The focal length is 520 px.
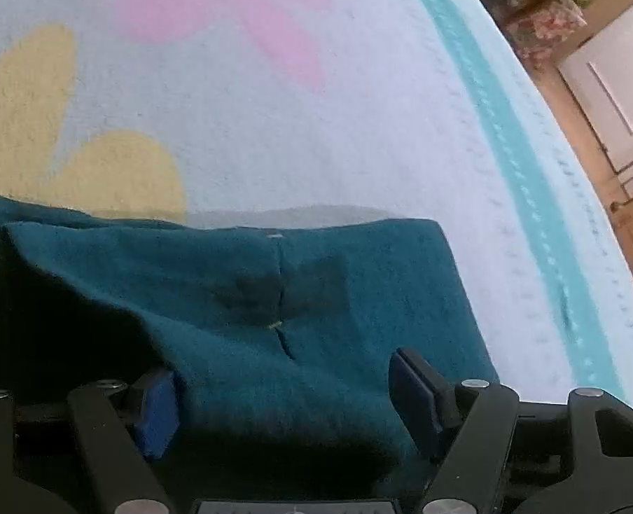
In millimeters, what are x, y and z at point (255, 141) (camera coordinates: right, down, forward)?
(-34, -64, 285)

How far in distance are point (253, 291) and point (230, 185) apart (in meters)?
0.075

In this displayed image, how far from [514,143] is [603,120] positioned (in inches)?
88.19

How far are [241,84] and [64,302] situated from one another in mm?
200

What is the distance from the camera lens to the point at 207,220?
0.238 meters

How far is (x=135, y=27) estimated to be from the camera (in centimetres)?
26.9

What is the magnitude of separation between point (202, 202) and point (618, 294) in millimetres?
487

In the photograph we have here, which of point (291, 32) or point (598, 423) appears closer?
point (598, 423)

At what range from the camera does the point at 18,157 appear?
0.193 meters

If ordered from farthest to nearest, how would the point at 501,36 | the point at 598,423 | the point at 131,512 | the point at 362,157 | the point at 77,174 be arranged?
the point at 501,36 → the point at 362,157 → the point at 77,174 → the point at 598,423 → the point at 131,512

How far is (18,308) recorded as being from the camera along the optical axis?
0.139 m

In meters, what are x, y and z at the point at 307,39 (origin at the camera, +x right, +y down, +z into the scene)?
(-0.005, -0.163, 0.372)

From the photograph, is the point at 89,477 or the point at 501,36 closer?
the point at 89,477

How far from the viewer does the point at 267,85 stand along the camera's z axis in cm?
31.6

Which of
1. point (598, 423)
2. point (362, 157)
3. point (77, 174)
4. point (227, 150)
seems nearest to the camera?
point (598, 423)

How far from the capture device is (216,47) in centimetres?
30.4

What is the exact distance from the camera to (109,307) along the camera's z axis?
14.3 centimetres

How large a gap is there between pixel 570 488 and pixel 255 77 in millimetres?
296

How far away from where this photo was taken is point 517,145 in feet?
1.737

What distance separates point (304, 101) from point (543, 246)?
0.262m

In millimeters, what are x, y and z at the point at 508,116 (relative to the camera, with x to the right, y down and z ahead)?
(219, -158, 557)

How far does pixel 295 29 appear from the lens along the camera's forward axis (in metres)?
0.370

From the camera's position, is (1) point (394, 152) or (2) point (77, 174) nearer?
(2) point (77, 174)
